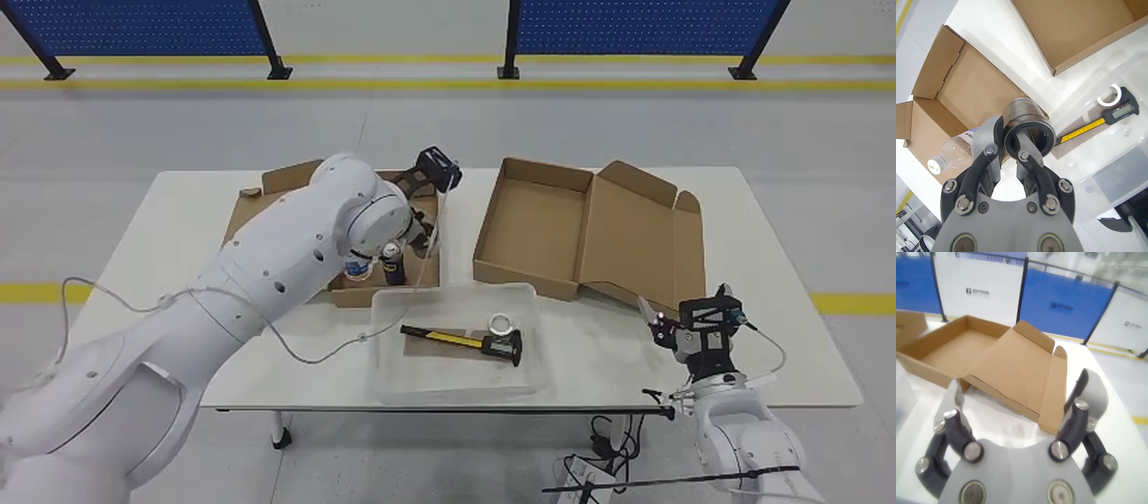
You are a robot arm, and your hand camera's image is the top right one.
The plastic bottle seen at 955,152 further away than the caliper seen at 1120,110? no
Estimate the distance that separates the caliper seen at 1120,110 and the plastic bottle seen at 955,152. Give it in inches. 13.9 inches
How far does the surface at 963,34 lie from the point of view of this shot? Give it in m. 0.291 metres
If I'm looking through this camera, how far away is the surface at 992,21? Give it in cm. 27.3 centimetres
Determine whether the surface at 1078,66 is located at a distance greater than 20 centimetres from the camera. yes
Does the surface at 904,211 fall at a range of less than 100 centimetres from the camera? no
